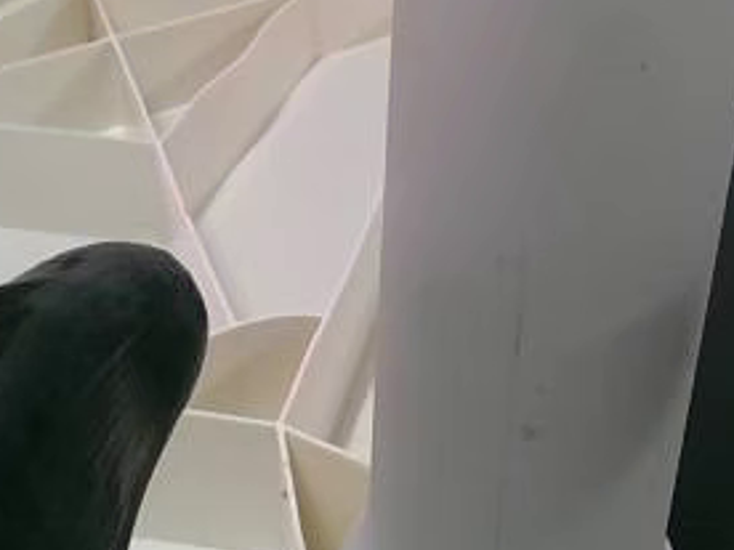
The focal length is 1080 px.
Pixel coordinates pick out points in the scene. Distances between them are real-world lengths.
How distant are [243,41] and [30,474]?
1.243 feet

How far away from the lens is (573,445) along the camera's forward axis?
0.113 meters

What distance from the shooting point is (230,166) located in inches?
14.79

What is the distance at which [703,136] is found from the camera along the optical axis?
0.103 meters

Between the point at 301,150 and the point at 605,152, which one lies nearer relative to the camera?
the point at 605,152

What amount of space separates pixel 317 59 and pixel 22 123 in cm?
13.3

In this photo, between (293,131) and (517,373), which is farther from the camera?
(293,131)

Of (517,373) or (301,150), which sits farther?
(301,150)

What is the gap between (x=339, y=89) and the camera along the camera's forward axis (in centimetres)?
43.6

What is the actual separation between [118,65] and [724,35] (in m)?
0.325

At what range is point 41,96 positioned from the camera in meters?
0.380

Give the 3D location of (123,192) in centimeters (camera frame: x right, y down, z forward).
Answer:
(-7.2, -2.5, 32.4)

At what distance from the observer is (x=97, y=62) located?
1.288 feet

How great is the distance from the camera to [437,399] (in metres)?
0.113

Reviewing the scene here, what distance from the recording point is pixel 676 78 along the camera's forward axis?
97 millimetres

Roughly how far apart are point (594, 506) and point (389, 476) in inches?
0.92

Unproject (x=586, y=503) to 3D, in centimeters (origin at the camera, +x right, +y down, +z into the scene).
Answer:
(2.4, 2.4, 11.8)

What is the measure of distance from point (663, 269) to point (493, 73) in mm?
28

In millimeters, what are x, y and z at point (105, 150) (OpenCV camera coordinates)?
(-78, -38, 325)

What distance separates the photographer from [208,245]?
1.082 ft

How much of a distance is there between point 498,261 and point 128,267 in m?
0.034
